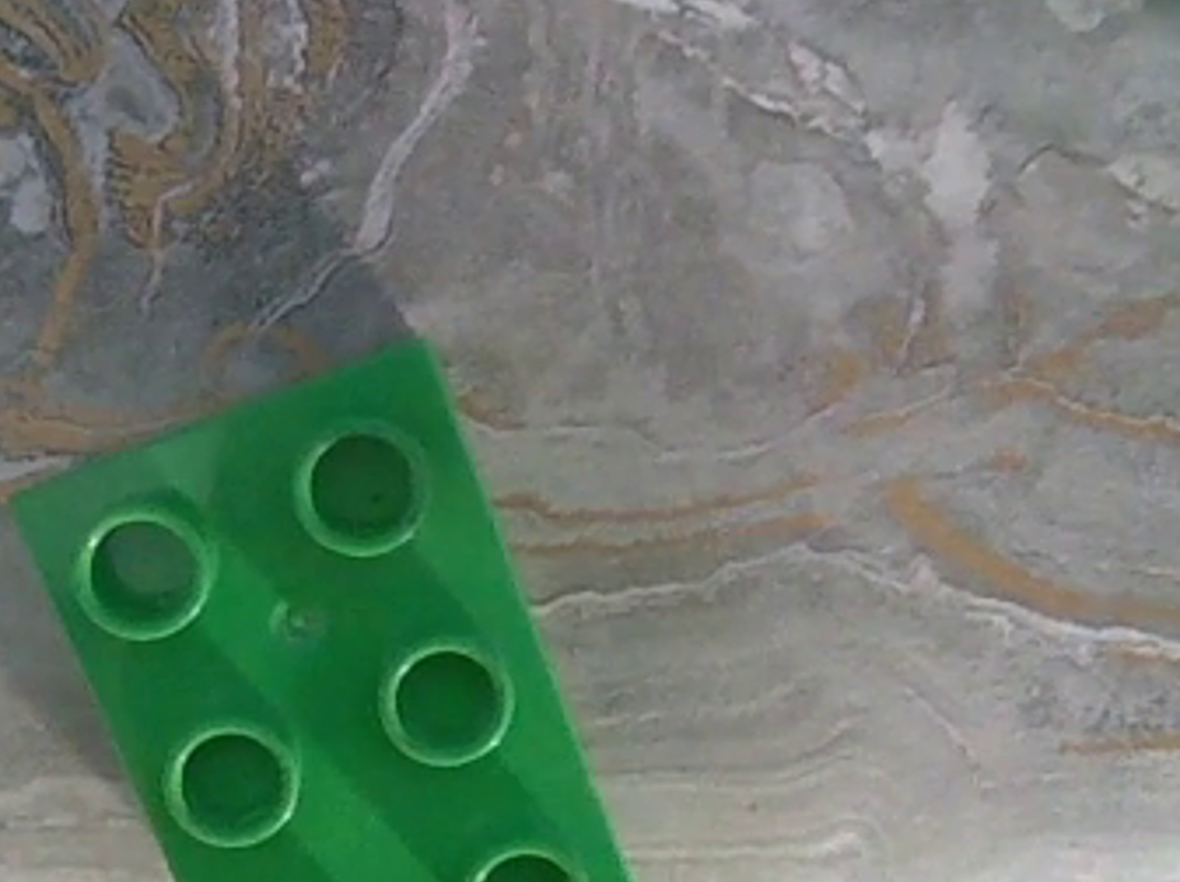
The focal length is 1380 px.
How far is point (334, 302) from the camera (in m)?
0.11
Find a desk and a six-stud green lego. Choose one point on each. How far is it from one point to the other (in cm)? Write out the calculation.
Desk: pixel (1010, 400), depth ≈ 11.9 cm
Six-stud green lego: pixel (327, 705), depth ≈ 9.9 cm
Offset in the image plane ≈ 6.2 cm
Depth offset = 11.9 − 9.9 = 2.0 cm
Distance = √(offset in the image plane² + depth offset²) = √(6.2² + 2.0²) = 6.5 cm
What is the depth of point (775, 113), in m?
0.11
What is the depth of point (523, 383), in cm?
11.6
